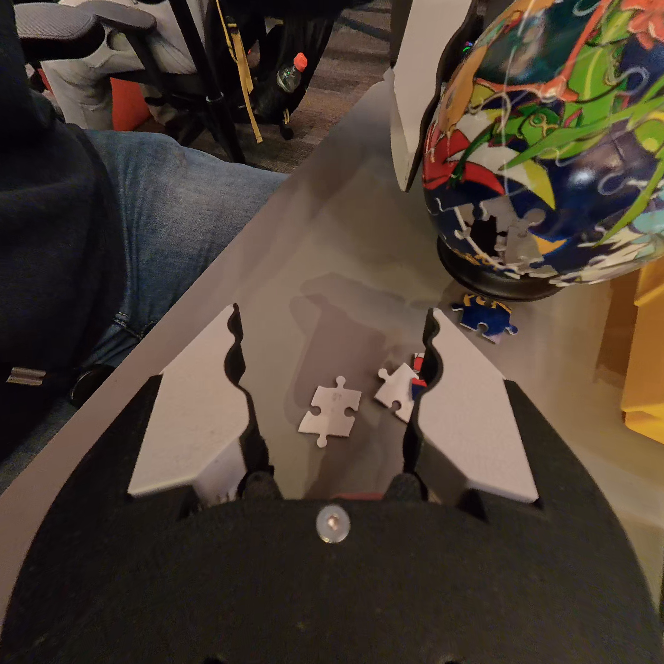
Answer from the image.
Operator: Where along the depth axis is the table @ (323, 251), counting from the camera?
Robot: The camera is 21.7 cm from the table @ (323, 251).
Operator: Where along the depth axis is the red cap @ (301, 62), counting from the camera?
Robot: The camera is 96.0 cm from the red cap @ (301, 62).
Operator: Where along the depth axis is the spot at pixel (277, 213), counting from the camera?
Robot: The camera is 24.2 cm from the spot at pixel (277, 213).
